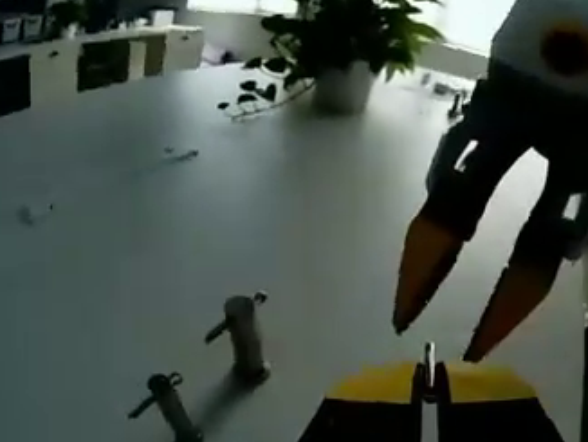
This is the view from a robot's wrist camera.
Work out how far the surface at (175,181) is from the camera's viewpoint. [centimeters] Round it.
about 51 cm

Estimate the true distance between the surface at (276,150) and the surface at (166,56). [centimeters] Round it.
about 288 cm

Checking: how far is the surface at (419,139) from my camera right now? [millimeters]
about 744 mm

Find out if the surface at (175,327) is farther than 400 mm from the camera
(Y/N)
N

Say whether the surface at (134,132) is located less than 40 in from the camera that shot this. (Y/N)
Y

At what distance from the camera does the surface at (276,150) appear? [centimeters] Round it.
about 62 cm

